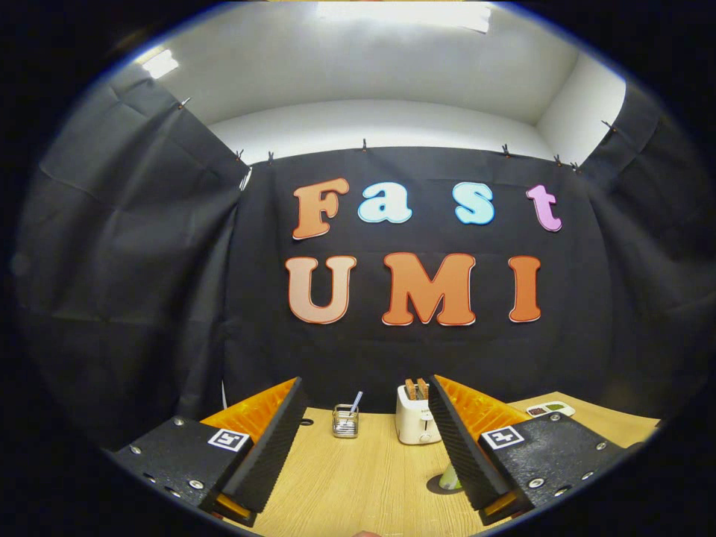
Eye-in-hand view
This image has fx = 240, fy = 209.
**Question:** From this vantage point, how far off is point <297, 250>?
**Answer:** 975 mm

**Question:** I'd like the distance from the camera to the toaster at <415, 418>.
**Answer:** 455 mm

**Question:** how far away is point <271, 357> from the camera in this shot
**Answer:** 852 mm

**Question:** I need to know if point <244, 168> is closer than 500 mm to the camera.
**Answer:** no

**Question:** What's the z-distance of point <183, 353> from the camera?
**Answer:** 702 mm

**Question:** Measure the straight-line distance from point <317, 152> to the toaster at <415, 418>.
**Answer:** 1510 mm

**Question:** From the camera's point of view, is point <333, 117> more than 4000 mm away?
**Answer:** no

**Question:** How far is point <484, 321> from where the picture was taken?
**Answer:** 758 mm

